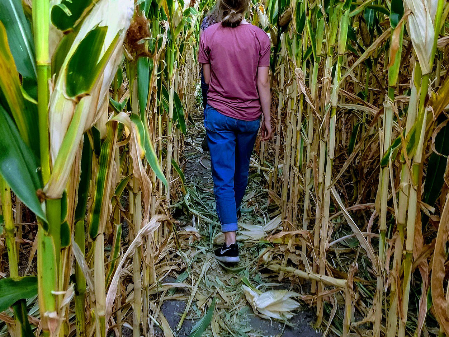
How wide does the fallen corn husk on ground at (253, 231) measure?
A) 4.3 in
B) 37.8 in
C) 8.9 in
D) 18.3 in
A
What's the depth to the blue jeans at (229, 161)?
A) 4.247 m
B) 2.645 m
B
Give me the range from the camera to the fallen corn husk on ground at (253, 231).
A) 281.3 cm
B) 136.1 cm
A
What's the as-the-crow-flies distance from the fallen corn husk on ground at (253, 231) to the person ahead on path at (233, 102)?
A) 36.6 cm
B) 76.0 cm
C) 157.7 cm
B
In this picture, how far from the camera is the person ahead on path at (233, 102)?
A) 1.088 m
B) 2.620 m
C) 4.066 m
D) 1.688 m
B
